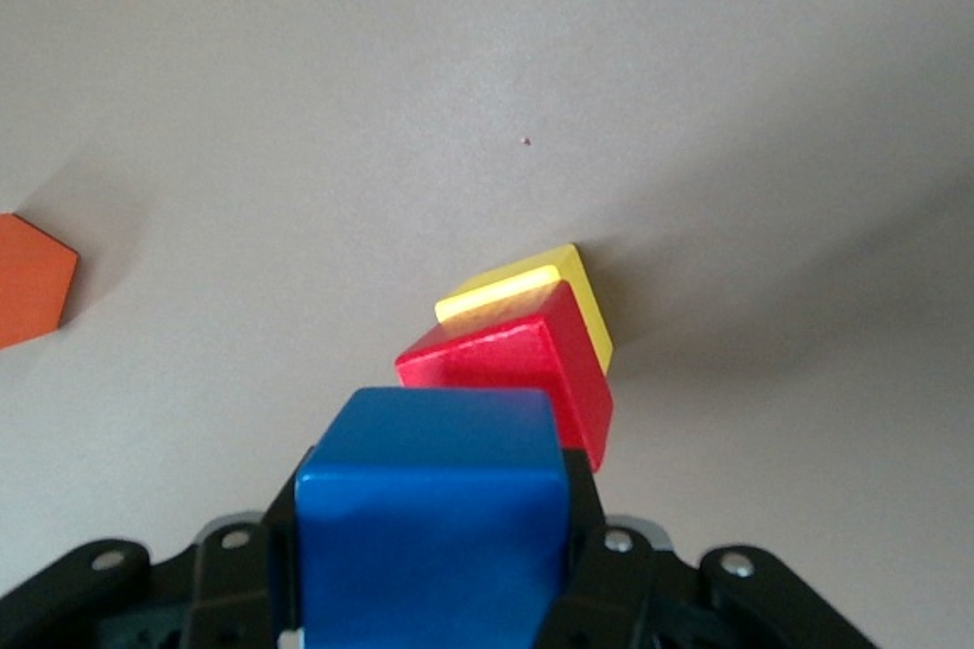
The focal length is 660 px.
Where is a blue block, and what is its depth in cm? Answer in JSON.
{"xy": [432, 492], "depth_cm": 12.2}
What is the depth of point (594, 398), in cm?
20.4
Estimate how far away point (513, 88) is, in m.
0.269
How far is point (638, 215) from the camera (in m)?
0.265
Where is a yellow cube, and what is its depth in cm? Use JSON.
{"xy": [560, 264], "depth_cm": 24.0}
